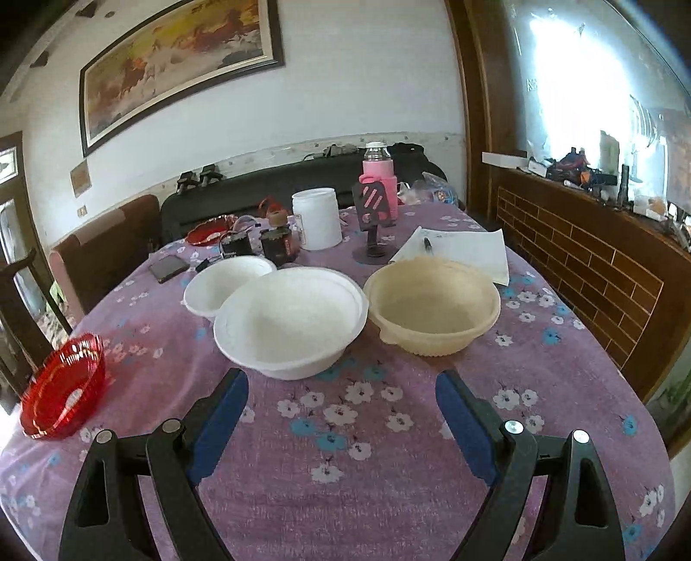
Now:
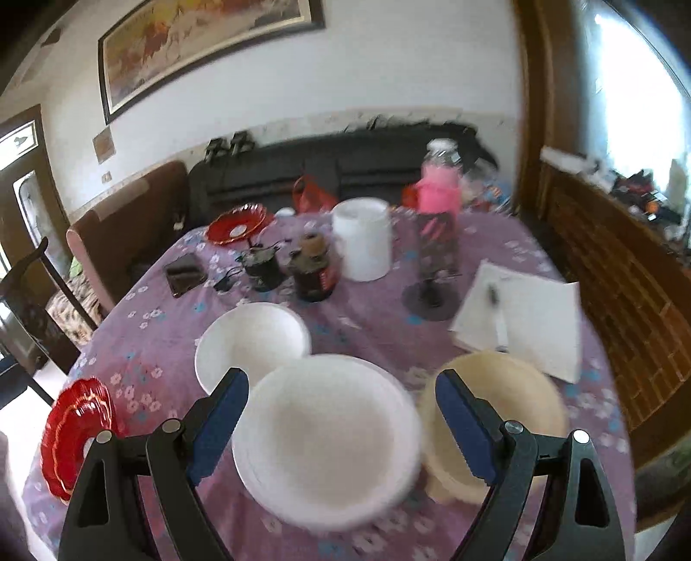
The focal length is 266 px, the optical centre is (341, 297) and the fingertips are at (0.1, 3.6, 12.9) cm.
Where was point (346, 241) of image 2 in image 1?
[304, 215]
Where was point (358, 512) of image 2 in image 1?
[320, 356]
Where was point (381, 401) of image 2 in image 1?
[333, 287]
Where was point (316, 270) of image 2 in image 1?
[281, 236]
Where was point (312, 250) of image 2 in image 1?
[277, 221]
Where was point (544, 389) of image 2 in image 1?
[475, 277]
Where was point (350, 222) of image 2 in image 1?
[306, 200]
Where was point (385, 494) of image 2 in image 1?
[341, 343]
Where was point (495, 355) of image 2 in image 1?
[425, 259]
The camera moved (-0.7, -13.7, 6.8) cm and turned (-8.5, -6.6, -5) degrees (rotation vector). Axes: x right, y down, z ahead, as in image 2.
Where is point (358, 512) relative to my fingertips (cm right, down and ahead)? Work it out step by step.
Same point in image 1: (320, 356)
Lens distortion: too large to triangulate
Depth by eye ~ 13.9 cm
Right of the camera ~ 1.2 cm
Down from the camera ~ 14.9 cm
Offset = (right, down, depth) - fingertips = (1.2, 14.9, 13.9) - (0.1, 3.6, 12.9) = (1.1, 11.3, 1.0) cm
Between the fingers? no
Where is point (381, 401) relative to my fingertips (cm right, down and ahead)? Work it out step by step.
Same point in image 1: (333, 287)
Lens distortion: small
Corrected for the turn = (333, 287) rotated by (8.5, 6.6, 5) degrees = (367, 248)
Shift in y = 248 - 401 = -153 px
Pixels from centre = 248 - 297 = -49 px
Depth = (focal length * move down - pixels from centre * move ahead) / shift = (266 * (-13.7) - (-49) * 6.8) / (-153) = (-3644.2 - (-333.2)) / (-153) = -3311 / (-153) = 21.6 cm
Right of the camera ~ 3.4 cm
Down from the camera ~ 9.0 cm
Offset = (right, down, depth) - fingertips = (3.4, 9.0, 21.6) - (0.1, 3.6, 12.9) = (3.3, 5.4, 8.7) cm
Between the fingers? no
